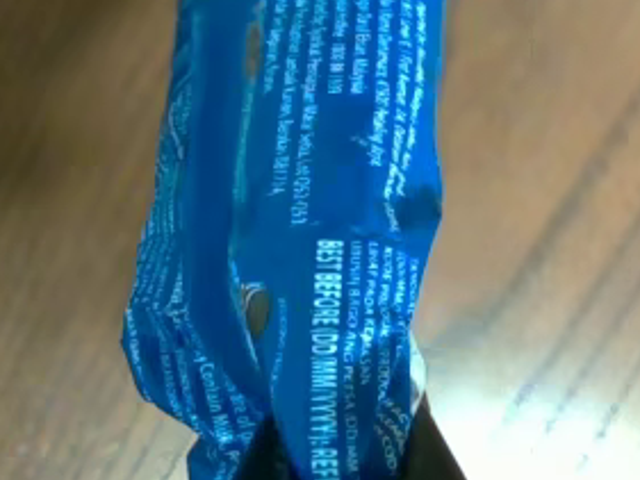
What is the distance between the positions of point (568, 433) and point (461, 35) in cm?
12.7

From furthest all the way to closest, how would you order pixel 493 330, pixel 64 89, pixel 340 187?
pixel 493 330 > pixel 64 89 > pixel 340 187

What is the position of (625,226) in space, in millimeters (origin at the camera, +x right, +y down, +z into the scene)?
(97, -4, 232)

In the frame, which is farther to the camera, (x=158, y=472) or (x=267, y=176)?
(x=158, y=472)

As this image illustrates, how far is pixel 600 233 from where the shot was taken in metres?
0.231

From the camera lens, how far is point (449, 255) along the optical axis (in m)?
0.221

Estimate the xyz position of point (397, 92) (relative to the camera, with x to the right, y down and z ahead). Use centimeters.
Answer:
(0.9, -1.8, 8.7)

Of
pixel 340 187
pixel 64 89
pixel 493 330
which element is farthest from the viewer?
pixel 493 330

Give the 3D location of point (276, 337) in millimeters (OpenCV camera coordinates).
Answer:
(-5, 11, 83)

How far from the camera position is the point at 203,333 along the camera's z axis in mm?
99

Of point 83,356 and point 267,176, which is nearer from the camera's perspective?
point 267,176

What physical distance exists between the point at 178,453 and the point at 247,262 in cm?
13.6

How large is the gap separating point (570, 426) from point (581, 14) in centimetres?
12.9

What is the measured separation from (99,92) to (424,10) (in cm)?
13.1

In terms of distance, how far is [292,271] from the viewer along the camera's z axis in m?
0.083

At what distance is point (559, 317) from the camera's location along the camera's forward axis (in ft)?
0.750

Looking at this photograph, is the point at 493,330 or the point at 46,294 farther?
the point at 493,330

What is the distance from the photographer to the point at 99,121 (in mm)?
199

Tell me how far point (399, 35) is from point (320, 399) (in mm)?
44

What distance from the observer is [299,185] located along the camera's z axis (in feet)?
0.277

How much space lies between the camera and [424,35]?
90 mm

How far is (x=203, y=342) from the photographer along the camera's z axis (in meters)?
0.100
